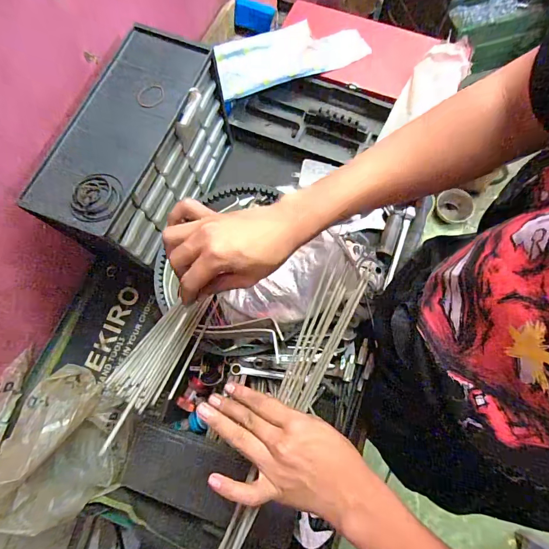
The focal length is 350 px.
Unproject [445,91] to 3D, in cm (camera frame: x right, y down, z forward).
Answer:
(30.2, -32.4, 61.9)

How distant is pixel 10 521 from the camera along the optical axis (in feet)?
1.46

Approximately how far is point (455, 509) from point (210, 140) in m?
0.60

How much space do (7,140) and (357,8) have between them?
1.45 metres

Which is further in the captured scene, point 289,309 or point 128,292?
point 128,292

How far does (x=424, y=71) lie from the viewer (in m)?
0.62

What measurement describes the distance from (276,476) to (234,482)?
0.129 feet

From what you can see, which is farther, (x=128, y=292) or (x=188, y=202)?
(x=128, y=292)

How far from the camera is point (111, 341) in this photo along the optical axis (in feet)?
1.85

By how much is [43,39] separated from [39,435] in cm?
48.6

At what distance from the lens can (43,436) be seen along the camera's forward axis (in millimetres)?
438

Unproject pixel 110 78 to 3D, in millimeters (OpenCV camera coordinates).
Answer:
(-216, -258, 460)

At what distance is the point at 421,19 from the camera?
3.525 feet

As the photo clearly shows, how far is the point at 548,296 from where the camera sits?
0.774ft

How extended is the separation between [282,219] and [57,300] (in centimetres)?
40.2

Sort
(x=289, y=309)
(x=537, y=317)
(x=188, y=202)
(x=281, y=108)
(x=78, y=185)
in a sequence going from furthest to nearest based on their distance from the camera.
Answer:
(x=281, y=108)
(x=289, y=309)
(x=78, y=185)
(x=188, y=202)
(x=537, y=317)

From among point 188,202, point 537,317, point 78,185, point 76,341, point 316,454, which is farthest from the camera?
point 76,341

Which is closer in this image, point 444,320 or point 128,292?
point 444,320

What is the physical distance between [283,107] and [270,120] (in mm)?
37

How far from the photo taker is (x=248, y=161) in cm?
67.1

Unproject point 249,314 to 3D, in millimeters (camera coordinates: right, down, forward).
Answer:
(-36, 58, 505)

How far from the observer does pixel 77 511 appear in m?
0.46

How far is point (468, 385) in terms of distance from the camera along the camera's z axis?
29.3cm
